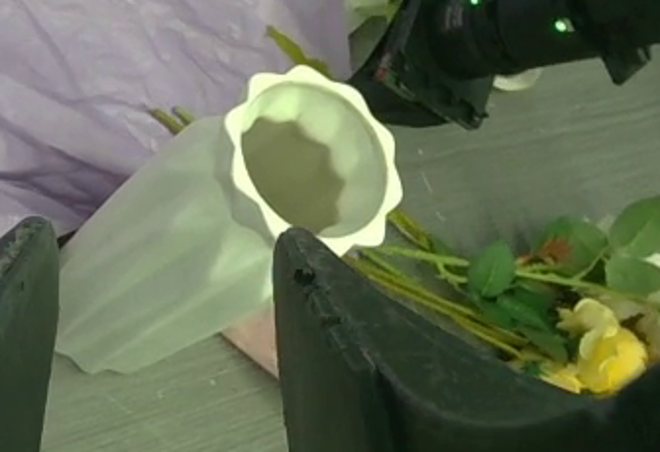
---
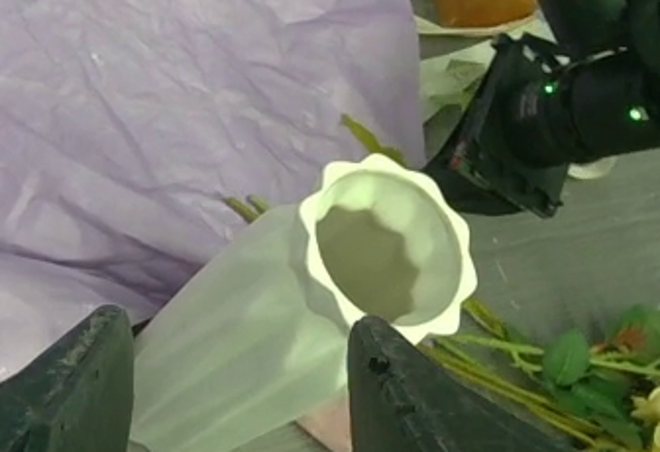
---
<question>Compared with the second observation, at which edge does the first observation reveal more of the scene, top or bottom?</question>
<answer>bottom</answer>
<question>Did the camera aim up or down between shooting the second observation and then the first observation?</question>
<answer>down</answer>
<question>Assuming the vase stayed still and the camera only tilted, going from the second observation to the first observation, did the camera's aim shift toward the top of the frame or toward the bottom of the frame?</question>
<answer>toward the bottom of the frame</answer>
